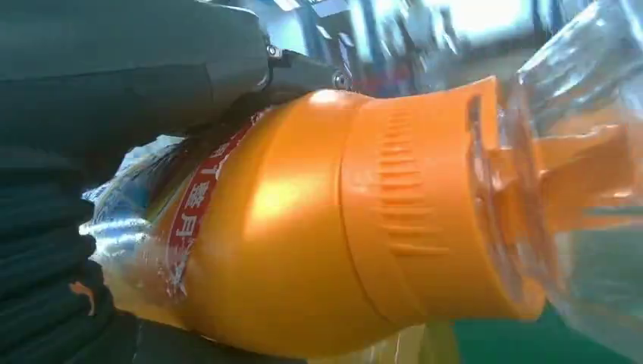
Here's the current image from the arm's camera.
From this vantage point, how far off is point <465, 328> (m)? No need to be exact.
0.23 meters
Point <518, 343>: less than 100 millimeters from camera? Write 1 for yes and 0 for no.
0
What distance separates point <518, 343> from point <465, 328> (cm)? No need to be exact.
3 centimeters
